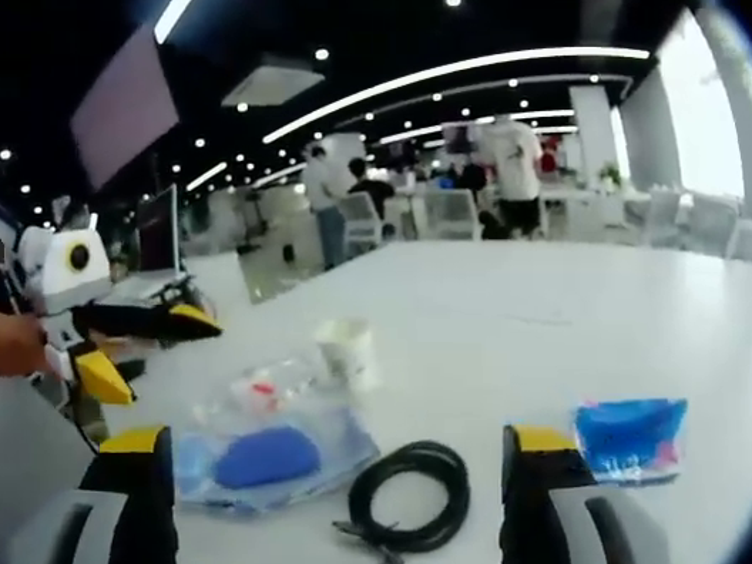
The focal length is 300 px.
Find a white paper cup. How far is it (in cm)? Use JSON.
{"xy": [358, 346], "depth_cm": 35.0}
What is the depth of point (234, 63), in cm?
236.8
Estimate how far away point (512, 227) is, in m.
2.239
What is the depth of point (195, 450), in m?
0.284
